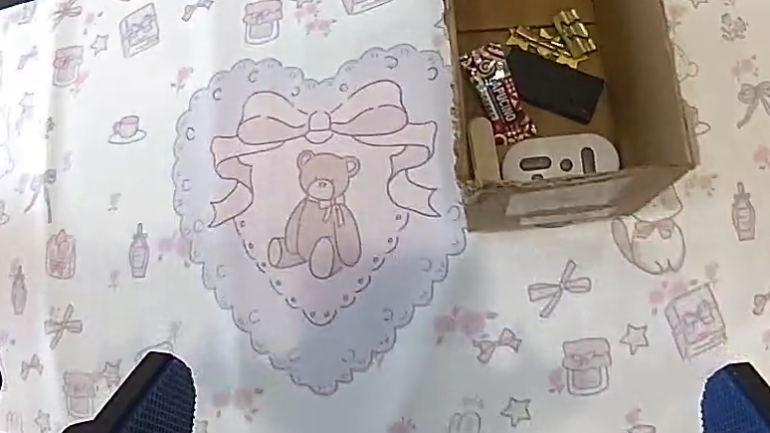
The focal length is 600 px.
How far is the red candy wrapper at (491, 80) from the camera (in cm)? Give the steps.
True size ≈ 6.9 cm
Endpoints: (479, 47), (515, 141)
Size in pixels = √((515 − 479)² + (141 − 47)²) = 101 px
Depth = focal length × true size ÷ size in pixels = 600 × 6.9 ÷ 101 = 41.0 cm
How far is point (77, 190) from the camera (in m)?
0.399
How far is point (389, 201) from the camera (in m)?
0.387
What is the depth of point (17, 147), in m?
0.409
